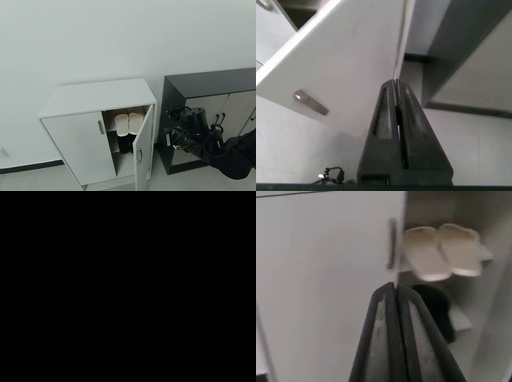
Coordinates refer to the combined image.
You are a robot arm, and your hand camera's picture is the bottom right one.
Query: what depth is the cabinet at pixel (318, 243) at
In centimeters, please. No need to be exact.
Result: Approximately 44 centimeters.
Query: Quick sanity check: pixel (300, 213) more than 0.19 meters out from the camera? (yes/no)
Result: Yes.
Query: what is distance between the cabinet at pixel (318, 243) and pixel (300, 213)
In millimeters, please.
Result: Somewhere around 48 millimeters.
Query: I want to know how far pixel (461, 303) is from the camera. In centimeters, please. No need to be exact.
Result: It's about 80 centimeters away.
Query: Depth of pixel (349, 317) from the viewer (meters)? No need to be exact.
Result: Maybe 0.54 meters.
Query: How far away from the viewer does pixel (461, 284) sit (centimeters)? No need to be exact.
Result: Around 78 centimeters.
